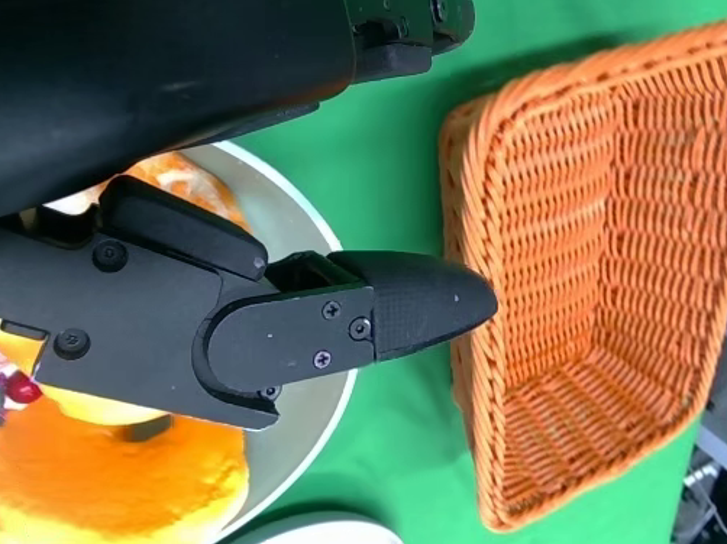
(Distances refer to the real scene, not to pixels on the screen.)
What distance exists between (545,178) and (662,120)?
0.247ft

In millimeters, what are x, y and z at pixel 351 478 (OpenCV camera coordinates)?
(-9, 147, 412)

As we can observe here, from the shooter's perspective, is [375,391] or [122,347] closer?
[122,347]

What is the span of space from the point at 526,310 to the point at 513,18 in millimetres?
189

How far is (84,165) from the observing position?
0.069m

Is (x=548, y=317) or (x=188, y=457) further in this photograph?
(x=548, y=317)

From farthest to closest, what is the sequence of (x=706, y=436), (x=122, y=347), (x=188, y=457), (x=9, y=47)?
1. (x=706, y=436)
2. (x=188, y=457)
3. (x=122, y=347)
4. (x=9, y=47)

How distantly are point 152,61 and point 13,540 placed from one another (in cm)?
20.6

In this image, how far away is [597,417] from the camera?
41.2cm

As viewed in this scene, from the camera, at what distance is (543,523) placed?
555 millimetres

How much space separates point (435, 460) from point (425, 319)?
346mm

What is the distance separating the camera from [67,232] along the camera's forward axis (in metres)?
0.099

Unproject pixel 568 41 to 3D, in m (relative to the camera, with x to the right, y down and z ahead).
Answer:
(0.116, -0.131, 0.313)

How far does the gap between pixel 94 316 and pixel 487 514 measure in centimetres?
31.1

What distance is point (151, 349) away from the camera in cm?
10.1

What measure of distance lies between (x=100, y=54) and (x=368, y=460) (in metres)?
0.383

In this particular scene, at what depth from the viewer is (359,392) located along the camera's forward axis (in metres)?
0.376

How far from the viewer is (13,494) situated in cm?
20.9

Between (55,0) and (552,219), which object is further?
(552,219)

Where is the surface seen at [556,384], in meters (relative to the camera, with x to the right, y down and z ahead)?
(0.145, 0.084, 0.427)

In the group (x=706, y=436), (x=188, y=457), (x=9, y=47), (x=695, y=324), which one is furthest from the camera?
(x=706, y=436)

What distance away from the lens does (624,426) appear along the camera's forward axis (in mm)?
407

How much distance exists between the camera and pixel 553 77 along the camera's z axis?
0.222 meters
